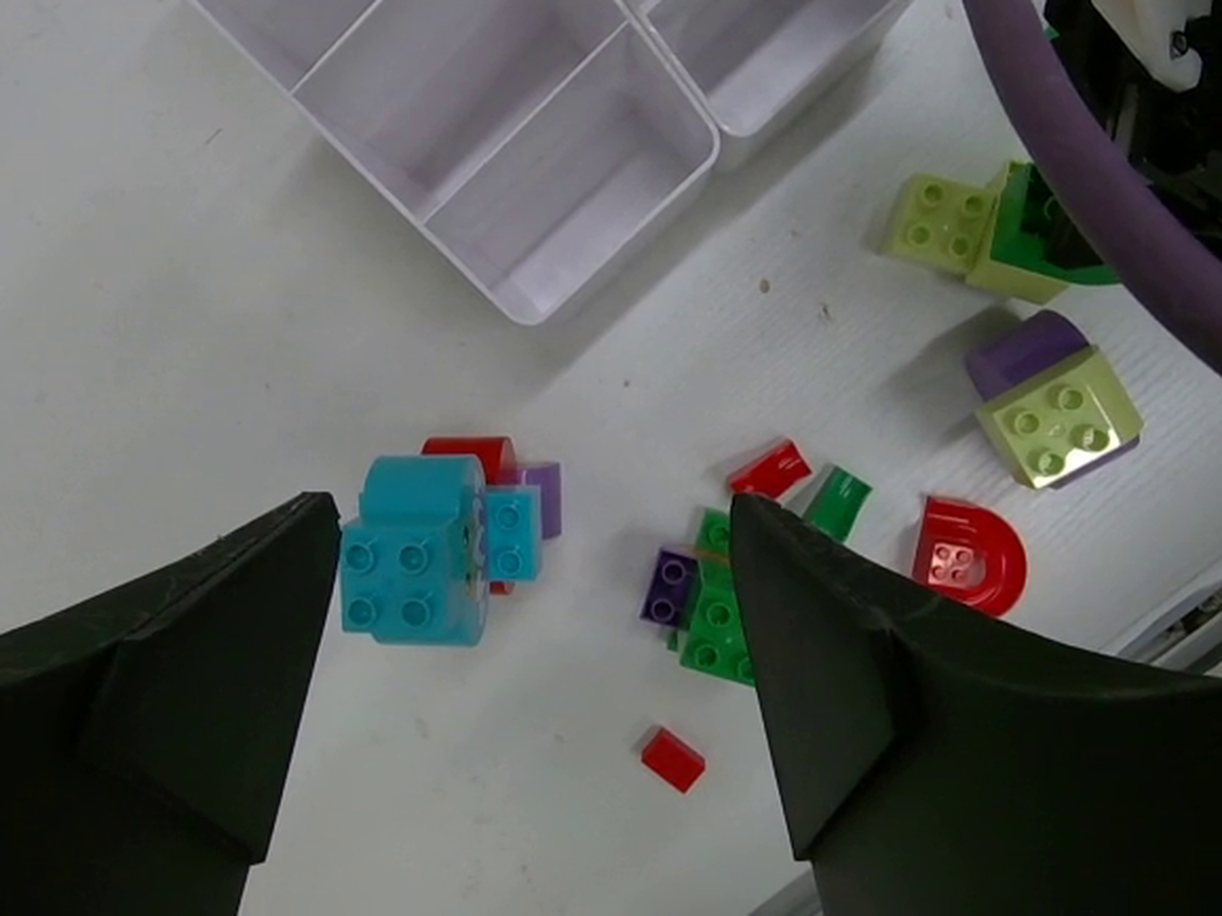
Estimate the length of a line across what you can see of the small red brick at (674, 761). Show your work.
Physical size ≈ 2.5 cm
Endpoints: (648, 741), (695, 777)
Size in the image = sqrt((695 - 648)^2 + (777 - 741)^2) = 59 px
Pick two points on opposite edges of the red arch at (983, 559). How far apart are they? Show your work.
Physical size ≈ 4.4 cm
Endpoints: (919, 532), (1025, 578)
Size in the image = sqrt((1025 - 919)^2 + (578 - 532)^2) = 116 px
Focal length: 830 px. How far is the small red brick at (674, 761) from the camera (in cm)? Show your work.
Distance from the camera = focal length * physical size / size in the image = 830 * 2.5 / 59 = 35.2 cm
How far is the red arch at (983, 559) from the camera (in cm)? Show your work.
Distance from the camera = focal length * physical size / size in the image = 830 * 4.4 / 116 = 31.5 cm
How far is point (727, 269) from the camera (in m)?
0.348
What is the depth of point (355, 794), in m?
0.390
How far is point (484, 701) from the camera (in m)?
0.378
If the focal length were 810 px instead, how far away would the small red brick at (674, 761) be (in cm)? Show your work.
Distance from the camera = focal length * physical size / size in the image = 810 * 2.5 / 59 = 34.3 cm
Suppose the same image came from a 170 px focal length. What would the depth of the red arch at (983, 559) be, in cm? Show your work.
Distance from the camera = focal length * physical size / size in the image = 170 * 4.4 / 116 = 6.4 cm
